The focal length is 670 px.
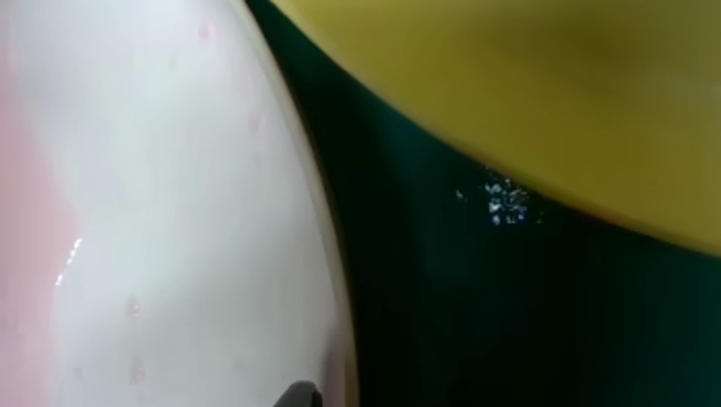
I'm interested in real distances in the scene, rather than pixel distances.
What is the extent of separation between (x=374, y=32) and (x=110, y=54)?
0.051 m

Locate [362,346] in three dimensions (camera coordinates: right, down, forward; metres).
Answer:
(0.000, 0.022, 0.103)

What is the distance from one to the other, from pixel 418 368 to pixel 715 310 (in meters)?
0.042

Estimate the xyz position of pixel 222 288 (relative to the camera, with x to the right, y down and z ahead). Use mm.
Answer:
(-21, 13, 106)

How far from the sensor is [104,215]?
11.2cm

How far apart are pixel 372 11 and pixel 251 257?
4.3 centimetres

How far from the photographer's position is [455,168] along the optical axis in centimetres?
9.5

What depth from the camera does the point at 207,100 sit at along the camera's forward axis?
102 millimetres

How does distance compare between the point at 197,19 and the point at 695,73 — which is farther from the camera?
the point at 197,19

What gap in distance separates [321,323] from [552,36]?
0.052m

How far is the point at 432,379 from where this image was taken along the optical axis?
101 mm

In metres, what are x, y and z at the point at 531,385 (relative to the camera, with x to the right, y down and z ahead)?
(0.024, 0.026, 0.096)

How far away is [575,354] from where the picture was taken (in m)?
0.093

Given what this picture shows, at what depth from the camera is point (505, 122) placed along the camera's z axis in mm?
76

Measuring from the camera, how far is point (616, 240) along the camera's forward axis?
8.9 cm

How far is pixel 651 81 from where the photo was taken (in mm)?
80

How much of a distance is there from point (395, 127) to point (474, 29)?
0.061 ft

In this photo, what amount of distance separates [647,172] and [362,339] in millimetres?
50

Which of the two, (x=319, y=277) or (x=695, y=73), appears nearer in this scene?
(x=695, y=73)

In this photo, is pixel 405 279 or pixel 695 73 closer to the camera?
pixel 695 73

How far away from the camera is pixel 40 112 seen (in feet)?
0.377
